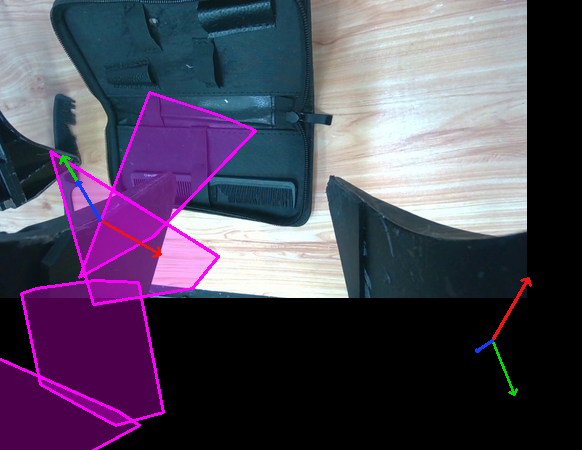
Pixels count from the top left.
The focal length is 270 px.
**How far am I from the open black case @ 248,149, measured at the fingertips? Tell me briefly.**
The fingertips are 97 millimetres from the open black case @ 248,149.

